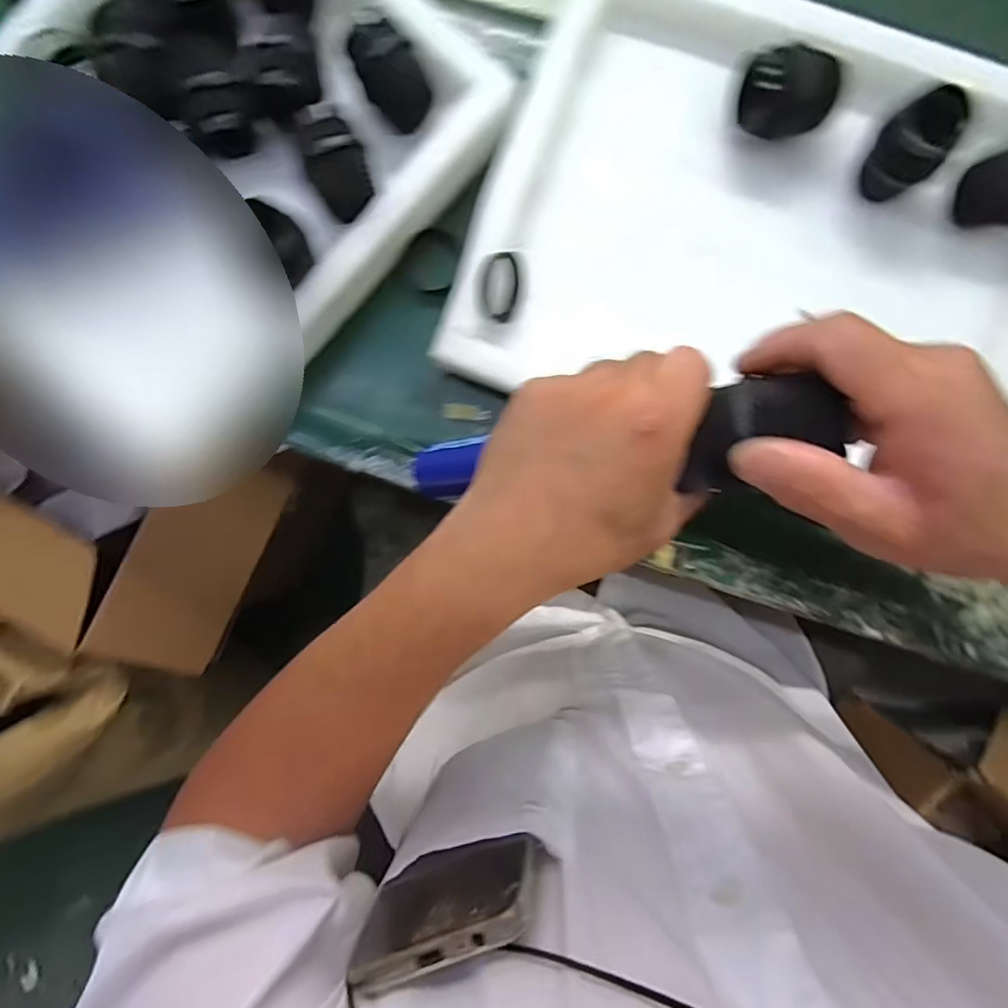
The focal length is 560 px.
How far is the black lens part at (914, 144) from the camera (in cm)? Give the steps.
Edges: (964, 92), (861, 195)
Real span ≈ 8.9 cm
Apparent span = √((964 - 861)² + (195 - 92)²) = 146 px
Distance = focal length · real span / apparent span = 560 · 8.9 / 146 = 34.1 cm
